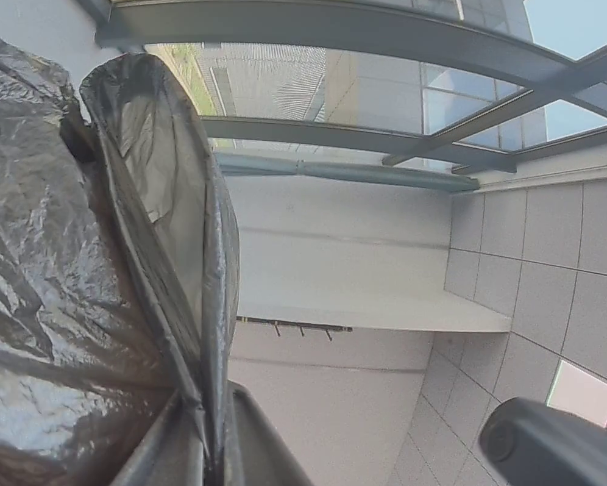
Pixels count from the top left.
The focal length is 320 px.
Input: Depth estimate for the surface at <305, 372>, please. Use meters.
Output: 3.82 meters
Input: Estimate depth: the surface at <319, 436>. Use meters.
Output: 3.98 meters
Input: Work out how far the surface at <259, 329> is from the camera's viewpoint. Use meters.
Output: 3.62 meters
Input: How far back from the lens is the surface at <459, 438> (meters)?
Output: 3.38 meters
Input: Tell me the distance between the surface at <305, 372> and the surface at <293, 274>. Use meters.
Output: 1.35 meters
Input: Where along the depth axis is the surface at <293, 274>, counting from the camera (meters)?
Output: 3.34 meters
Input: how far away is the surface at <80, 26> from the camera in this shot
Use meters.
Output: 0.79 meters
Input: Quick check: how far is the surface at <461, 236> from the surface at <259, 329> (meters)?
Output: 2.59 meters
